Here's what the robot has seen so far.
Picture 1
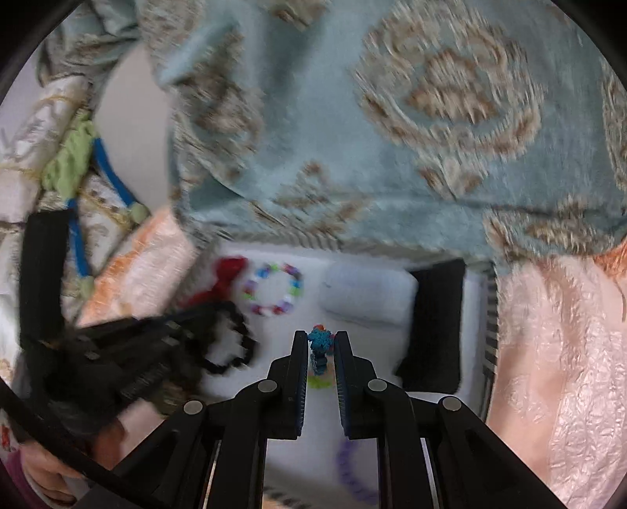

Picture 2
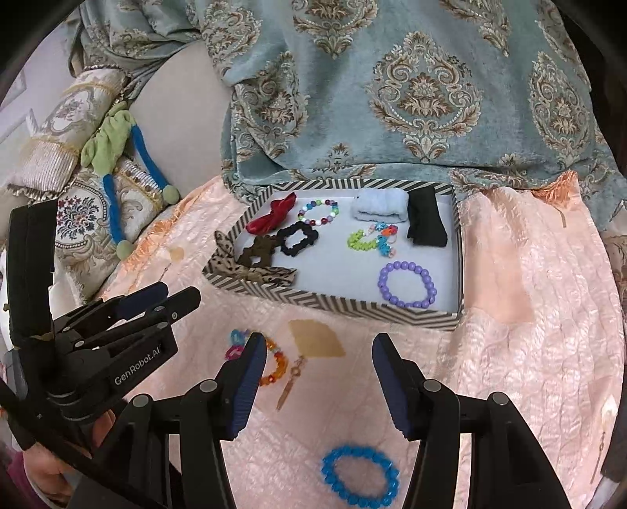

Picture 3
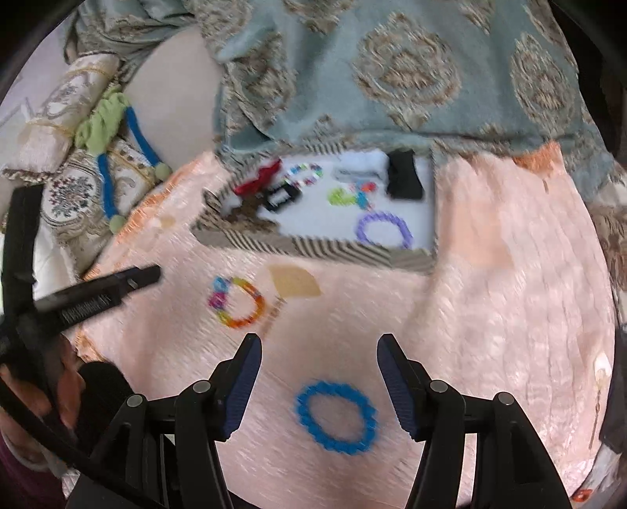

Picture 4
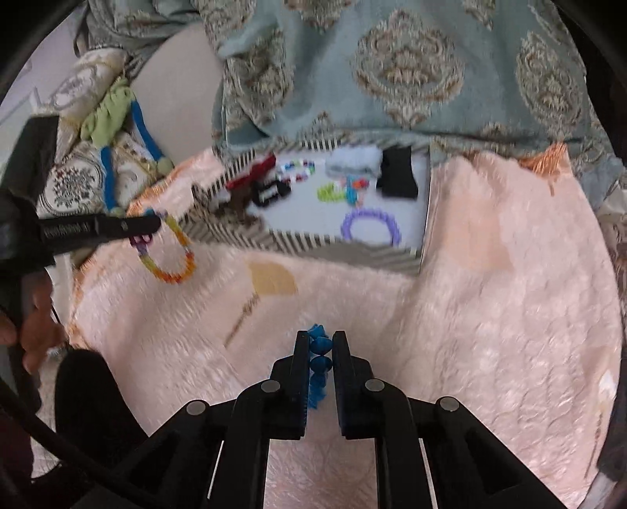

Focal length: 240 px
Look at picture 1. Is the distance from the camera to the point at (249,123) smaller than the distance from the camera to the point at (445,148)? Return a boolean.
false
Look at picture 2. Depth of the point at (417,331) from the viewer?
22.3 cm
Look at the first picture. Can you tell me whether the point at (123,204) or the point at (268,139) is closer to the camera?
the point at (268,139)
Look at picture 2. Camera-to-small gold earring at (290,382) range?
22.3 cm
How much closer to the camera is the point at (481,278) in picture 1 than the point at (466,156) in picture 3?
12.5 cm
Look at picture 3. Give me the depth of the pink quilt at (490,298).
18.4 cm
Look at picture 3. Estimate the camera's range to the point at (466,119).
30.5 cm
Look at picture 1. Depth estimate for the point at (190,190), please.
35.2 cm
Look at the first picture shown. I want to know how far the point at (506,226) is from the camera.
19.4 cm
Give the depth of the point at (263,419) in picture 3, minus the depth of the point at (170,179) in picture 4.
-39.6 cm
